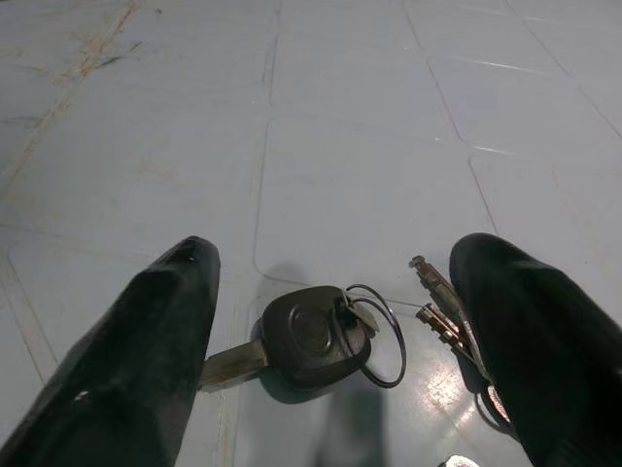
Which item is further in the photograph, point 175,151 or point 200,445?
point 175,151

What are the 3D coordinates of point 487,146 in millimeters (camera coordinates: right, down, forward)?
(106, -48, 237)

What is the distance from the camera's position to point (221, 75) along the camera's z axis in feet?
0.813

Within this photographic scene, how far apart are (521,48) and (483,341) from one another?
340 mm

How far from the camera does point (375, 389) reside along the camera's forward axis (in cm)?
13.1

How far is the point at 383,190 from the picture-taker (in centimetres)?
19.8

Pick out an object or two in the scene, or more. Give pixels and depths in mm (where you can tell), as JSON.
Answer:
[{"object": "black-headed key", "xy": [300, 337], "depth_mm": 127}, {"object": "wire ring", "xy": [374, 337]}]

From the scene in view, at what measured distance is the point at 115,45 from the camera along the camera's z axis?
254 mm

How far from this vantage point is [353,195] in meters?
0.192

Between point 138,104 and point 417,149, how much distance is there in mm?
157

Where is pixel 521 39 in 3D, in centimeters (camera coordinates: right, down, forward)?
(18.8, -16.7, 35.3)

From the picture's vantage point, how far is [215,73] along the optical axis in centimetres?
24.9

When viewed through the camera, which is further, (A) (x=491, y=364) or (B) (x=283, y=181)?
(B) (x=283, y=181)

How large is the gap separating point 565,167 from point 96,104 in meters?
0.268

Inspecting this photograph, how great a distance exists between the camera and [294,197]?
18.6 cm

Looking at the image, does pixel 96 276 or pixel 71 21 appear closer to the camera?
pixel 96 276

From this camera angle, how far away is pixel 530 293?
0.236 ft

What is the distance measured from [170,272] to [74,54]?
229 millimetres
